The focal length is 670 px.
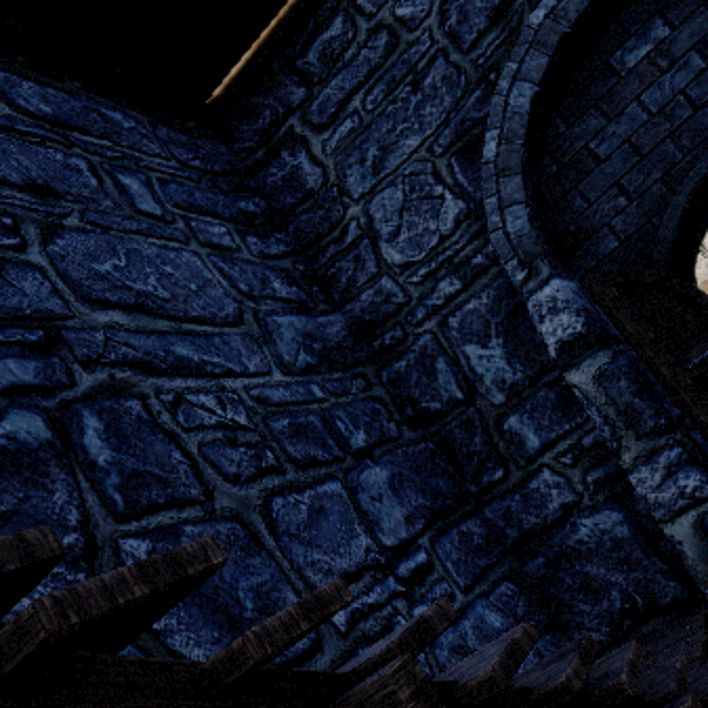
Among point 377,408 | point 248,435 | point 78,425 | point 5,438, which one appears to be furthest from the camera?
point 377,408

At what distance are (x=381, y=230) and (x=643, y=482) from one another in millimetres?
2699

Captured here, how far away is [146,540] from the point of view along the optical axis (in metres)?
2.80

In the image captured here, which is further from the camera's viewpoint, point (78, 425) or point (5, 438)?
point (78, 425)

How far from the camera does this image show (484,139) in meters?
4.84

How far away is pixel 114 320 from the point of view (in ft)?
11.7

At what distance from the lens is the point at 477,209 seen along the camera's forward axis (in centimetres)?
488

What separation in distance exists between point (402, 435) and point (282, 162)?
2.55 meters

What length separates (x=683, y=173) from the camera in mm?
4489

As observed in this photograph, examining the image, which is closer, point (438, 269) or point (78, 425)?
point (78, 425)

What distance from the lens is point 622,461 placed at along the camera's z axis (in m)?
4.16

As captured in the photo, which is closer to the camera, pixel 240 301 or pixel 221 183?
pixel 240 301

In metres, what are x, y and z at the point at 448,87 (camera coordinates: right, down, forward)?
(0.73, -1.99, 4.98)

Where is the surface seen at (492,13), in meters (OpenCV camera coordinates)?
(1.02, -2.46, 4.79)

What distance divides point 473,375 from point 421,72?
7.66ft

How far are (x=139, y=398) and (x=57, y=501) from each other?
0.75 m

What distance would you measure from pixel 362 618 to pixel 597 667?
1.27 m

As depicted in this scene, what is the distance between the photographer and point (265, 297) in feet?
15.9

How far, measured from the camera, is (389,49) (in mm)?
5234

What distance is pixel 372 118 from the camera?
209 inches

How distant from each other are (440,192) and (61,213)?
2552 millimetres

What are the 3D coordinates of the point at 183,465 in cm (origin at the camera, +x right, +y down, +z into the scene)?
(-76, 52, 322)

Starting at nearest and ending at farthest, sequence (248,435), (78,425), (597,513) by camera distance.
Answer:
(78,425) → (248,435) → (597,513)
